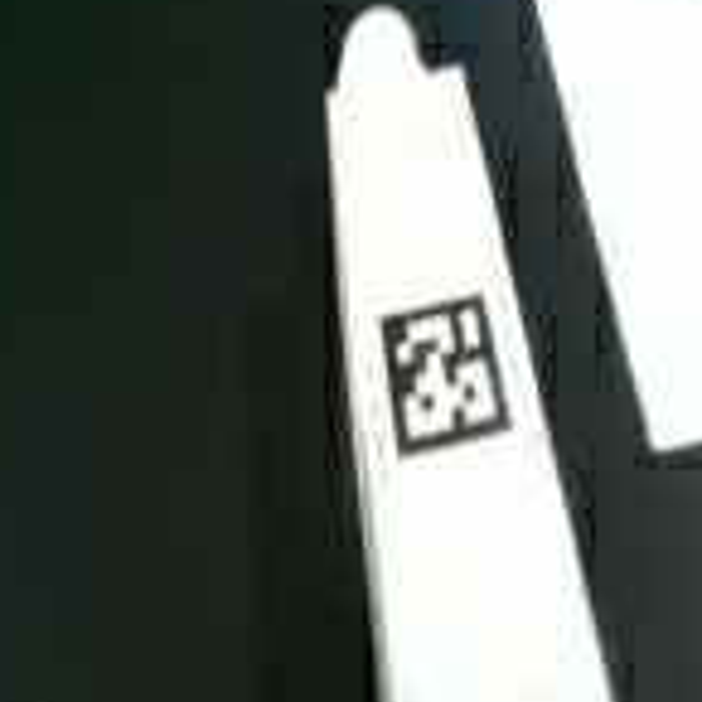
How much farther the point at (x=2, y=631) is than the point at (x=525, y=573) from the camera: 0.04 metres.
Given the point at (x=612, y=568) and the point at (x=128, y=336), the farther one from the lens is the point at (x=128, y=336).
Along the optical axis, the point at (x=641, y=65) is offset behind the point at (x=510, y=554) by 0.10 metres.
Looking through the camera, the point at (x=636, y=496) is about 0.16 metres away.
